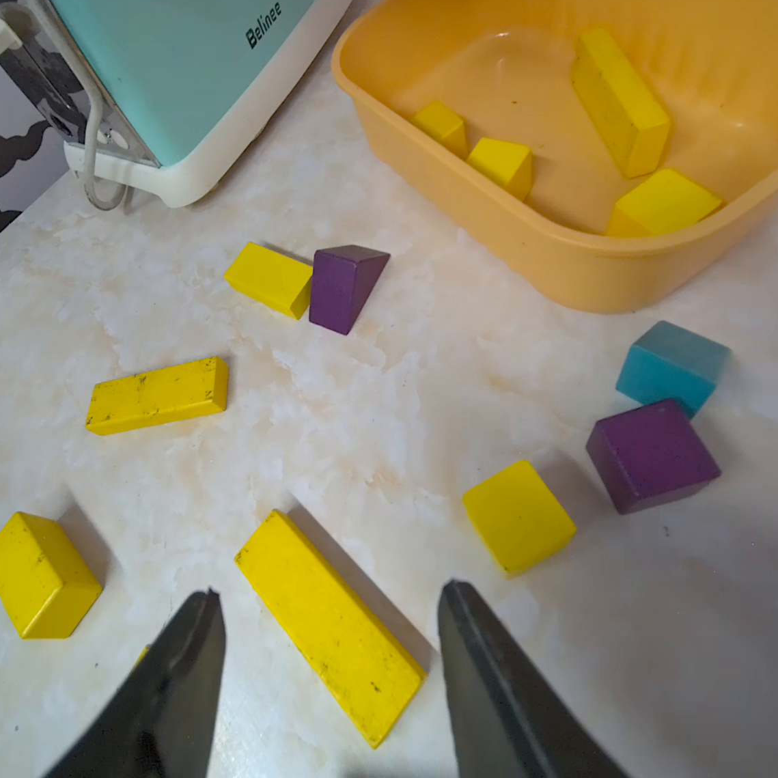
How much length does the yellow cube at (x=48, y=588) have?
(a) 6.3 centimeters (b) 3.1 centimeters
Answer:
a
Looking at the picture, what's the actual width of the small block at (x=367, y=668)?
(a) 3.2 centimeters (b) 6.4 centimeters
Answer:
a
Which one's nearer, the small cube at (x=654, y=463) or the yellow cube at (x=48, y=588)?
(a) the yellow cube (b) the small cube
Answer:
b
